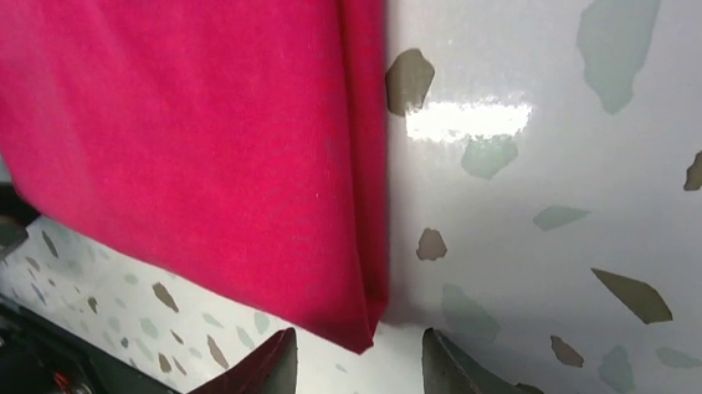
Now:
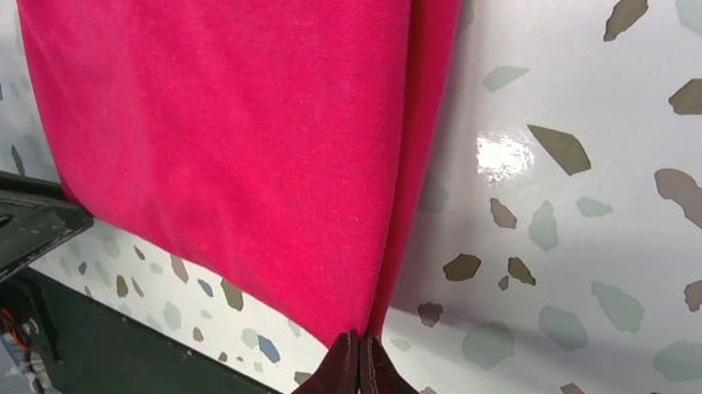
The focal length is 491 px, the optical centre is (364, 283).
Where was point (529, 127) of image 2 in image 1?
[594, 271]
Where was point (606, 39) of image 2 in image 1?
[688, 188]
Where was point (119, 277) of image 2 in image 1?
[161, 355]
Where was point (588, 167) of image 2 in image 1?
[669, 318]
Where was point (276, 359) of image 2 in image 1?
out of view
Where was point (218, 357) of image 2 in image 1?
out of view
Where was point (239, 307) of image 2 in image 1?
out of view
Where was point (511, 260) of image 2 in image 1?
out of view
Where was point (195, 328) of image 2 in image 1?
out of view
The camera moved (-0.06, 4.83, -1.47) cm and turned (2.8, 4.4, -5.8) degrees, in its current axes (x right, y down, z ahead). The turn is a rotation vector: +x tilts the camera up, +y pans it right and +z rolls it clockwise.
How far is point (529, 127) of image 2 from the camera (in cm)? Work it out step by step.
Match in image 1: (594, 271)
Lens distortion: small
With the camera's turn undone = (594, 271) rotated by (-2.8, -4.4, 5.8) degrees = (549, 316)
Shift in y = 316 - 127 = 189 px
Pixels from centre = 316 - 283 = 33 px
Depth = (focal length * move down - pixels from centre * move ahead) / shift = (491 * 4.83 - 33 * (-1.47)) / 189 = (2371.53 - (-48.51)) / 189 = 2420.04 / 189 = 12.8 cm
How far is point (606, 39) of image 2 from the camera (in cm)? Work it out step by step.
Match in image 1: (688, 188)
Lens distortion: small
With the camera's turn undone = (688, 188) rotated by (-2.8, -4.4, 5.8) degrees = (641, 246)
Shift in y = 246 - 39 = 207 px
Pixels from centre = 246 - 283 = -37 px
Depth = (focal length * move down - pixels from centre * move ahead) / shift = (491 * 4.83 - (-37) * (-1.47)) / 207 = (2371.53 - 54.39) / 207 = 2317.14 / 207 = 11.2 cm
